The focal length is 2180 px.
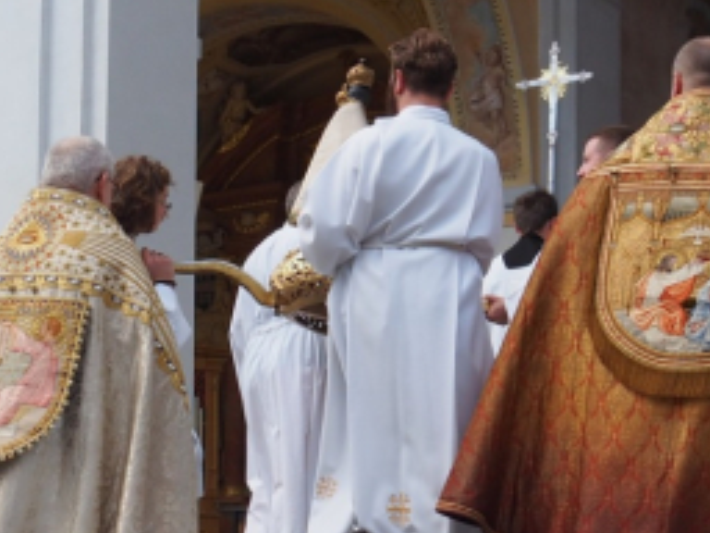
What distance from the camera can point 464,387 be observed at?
21.8 ft

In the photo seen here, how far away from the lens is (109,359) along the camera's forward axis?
570 centimetres

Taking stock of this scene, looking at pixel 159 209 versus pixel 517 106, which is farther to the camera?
pixel 517 106

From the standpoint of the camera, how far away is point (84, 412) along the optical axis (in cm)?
561

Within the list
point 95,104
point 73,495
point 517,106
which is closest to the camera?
point 73,495

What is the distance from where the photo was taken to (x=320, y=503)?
6701 mm

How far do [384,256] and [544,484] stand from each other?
0.96 metres

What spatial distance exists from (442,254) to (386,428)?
0.57 metres

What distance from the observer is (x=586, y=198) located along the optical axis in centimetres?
640

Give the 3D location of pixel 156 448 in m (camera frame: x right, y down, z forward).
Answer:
(-0.51, 0.47, 5.63)

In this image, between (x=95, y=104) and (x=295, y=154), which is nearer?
(x=95, y=104)

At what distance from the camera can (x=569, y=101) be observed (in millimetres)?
16627

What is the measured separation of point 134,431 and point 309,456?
285 centimetres

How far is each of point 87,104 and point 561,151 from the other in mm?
5229

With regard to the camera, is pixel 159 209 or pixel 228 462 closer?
pixel 159 209

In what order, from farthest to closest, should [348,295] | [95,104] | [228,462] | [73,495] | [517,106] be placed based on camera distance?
[228,462], [517,106], [95,104], [348,295], [73,495]

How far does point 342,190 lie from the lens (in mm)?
6706

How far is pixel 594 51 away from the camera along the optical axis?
1692 cm

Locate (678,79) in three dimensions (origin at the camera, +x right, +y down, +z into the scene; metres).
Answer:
(0.96, -0.56, 6.64)

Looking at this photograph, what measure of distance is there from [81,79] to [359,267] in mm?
5597

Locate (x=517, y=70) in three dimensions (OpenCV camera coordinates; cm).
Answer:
(119, -145, 1639)

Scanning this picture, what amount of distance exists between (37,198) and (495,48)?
1079cm

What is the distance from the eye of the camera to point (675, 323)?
6121 millimetres
